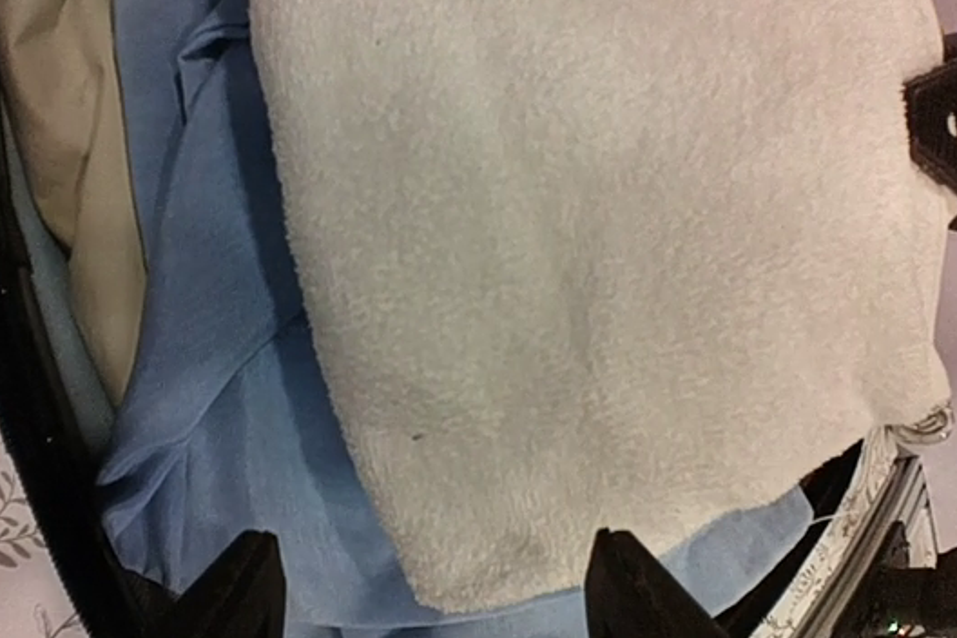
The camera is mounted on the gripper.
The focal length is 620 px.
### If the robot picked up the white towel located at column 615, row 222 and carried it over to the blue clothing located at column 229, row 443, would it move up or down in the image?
down

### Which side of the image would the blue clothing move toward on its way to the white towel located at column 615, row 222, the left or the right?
right

